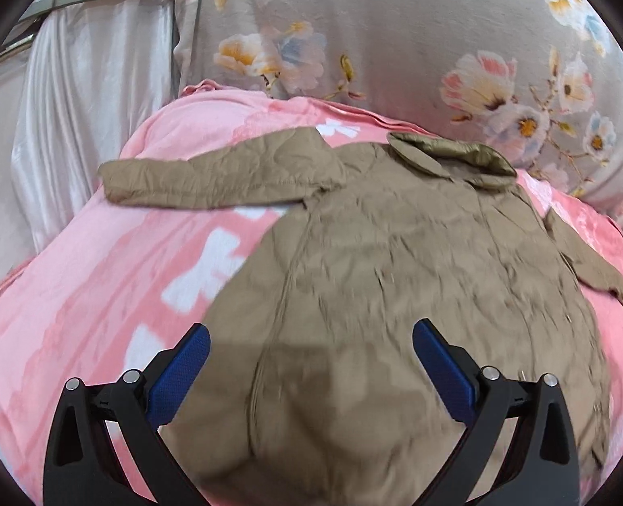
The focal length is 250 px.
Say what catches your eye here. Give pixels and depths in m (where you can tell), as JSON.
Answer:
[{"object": "grey floral quilt", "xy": [390, 48], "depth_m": 0.375}, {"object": "white satin cloth", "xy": [88, 109]}, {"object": "pink blanket", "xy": [88, 290]}, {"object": "tan jacket", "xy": [390, 270], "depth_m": 0.227}]

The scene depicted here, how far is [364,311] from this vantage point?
0.645 ft

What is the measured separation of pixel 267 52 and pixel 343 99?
23.1 cm

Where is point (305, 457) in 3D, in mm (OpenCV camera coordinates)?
(-4, 129, 116)

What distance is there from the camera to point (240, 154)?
38.8cm

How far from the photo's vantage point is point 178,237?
11.54 inches

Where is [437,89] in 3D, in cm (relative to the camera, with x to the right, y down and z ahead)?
(28.3, -36.4, 41.3)

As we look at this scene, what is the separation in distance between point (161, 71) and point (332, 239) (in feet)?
1.962

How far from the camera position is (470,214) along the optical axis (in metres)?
0.317

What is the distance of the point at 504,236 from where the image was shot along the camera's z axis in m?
0.296

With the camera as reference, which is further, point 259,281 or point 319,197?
point 319,197

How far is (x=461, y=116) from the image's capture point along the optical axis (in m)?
0.444

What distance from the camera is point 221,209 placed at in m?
0.334

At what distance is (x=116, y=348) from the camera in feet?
0.598

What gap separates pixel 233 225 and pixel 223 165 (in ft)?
0.446

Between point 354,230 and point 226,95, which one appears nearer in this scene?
point 354,230

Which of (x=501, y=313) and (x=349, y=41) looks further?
(x=349, y=41)

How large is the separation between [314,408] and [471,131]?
25.51 inches
